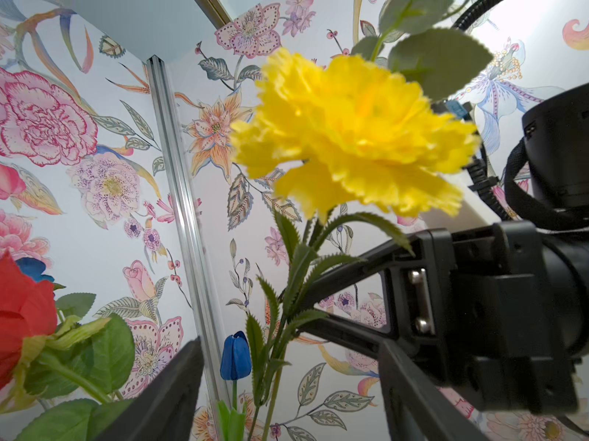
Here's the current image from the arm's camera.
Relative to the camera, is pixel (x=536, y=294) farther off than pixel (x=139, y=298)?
nope
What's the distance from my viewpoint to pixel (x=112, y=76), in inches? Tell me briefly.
20.2 inches from the camera.
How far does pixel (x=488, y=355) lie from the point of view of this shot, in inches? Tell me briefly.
Somewhere near 3.8 inches.
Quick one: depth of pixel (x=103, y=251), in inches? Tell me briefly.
Roughly 15.6 inches.
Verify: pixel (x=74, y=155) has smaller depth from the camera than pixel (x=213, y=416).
yep
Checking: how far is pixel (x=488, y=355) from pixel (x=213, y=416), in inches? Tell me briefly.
~22.1 inches
